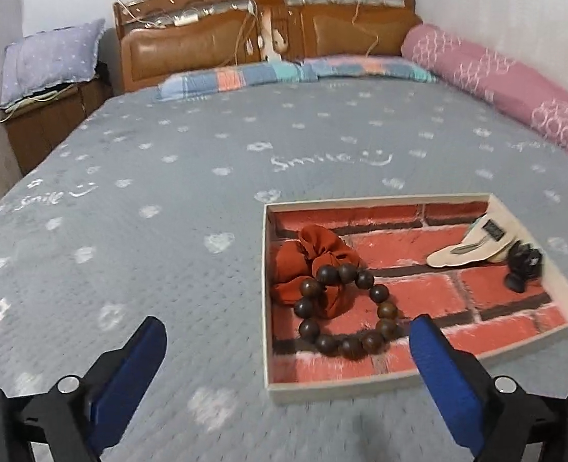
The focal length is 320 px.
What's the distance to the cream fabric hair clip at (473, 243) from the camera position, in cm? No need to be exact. 33
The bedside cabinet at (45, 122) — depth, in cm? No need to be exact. 125
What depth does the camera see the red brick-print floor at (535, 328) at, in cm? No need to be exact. 24
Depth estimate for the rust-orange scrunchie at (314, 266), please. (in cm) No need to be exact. 30
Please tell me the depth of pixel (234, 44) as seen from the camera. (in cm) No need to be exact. 144
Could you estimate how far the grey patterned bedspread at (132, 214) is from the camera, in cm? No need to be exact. 46
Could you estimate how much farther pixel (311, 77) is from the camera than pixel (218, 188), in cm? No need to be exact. 73
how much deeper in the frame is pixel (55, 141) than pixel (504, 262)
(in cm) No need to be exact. 100
